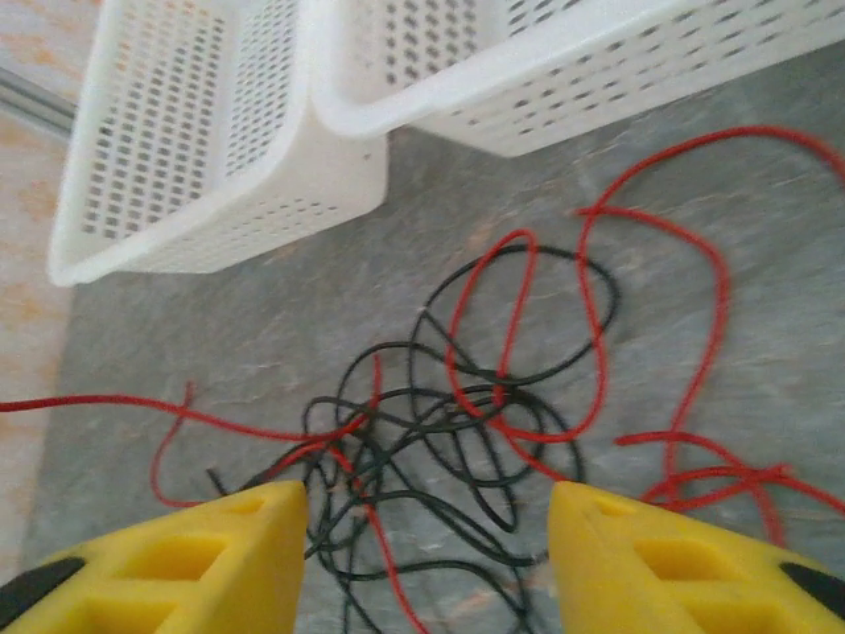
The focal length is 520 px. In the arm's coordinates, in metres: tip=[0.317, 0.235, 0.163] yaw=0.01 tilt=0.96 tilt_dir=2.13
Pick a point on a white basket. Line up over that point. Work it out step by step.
White basket: pixel (203, 164)
Where the gripper would land: (646, 491)
Offset right in the image: about -0.322 m
Offset up in the image: about 0.265 m
Image right, in the arm's axes = (cos(yaw), sin(yaw)) = (cos(0.01), sin(0.01)) = (1.000, 0.010)
Image up, in the arm's axes = (-sin(yaw), cos(yaw)) = (-0.010, 1.000)
Move = offset right * image right + offset up * image up = -0.322 * (1.000, 0.010) + 0.265 * (-0.010, 1.000) = (-0.325, 0.262) m
Goal = tip + move = (0.317, 0.235) + (-0.325, 0.262) = (-0.008, 0.497) m
Length of the move = sqrt((-0.325)^2 + 0.262^2) = 0.417 m
Lined up already (within 0.02 m)? 0.417 >= 0.02, so no
